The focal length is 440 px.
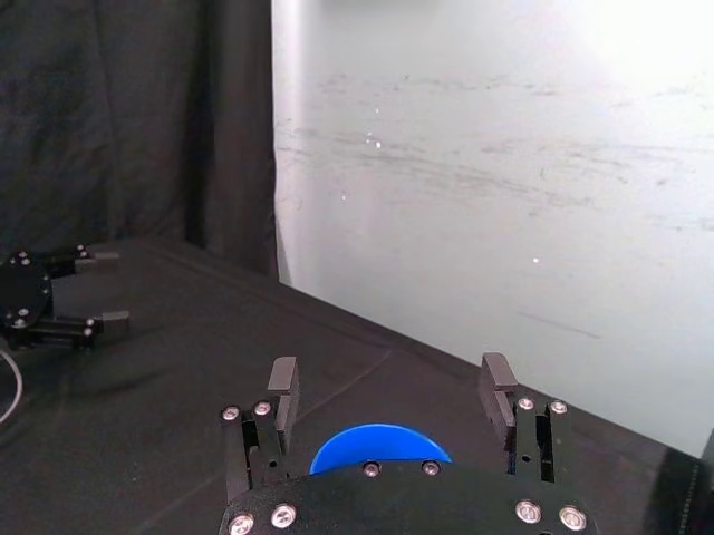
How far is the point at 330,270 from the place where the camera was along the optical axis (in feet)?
3.19

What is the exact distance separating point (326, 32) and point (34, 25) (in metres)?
0.45

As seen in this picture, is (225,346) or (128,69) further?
(128,69)

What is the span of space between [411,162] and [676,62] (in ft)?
1.26

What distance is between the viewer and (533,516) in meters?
0.11

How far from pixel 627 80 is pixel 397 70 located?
0.35 m

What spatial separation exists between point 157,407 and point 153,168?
0.55 metres

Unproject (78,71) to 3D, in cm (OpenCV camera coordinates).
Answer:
(-43.3, -31.1, 66.7)

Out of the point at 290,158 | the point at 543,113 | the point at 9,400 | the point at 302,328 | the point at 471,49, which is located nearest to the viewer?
the point at 9,400

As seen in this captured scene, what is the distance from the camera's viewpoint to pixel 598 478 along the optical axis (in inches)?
12.70

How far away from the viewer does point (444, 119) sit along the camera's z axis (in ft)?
2.29

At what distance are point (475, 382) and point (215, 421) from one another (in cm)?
24.2

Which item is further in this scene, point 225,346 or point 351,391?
point 225,346

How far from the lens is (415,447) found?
21.1 cm

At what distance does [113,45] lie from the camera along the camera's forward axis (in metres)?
0.69

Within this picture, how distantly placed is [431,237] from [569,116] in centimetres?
28.8

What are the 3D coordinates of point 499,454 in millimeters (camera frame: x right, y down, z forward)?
(108, 141, 342)

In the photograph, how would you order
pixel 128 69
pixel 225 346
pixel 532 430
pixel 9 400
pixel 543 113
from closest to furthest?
pixel 532 430 < pixel 9 400 < pixel 225 346 < pixel 543 113 < pixel 128 69

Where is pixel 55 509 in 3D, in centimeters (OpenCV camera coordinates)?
(-19.6, 15.1, 27.9)

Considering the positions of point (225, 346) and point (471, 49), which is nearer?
point (225, 346)

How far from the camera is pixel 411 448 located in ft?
0.70

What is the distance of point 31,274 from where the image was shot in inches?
13.29

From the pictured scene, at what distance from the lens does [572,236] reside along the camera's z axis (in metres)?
0.61
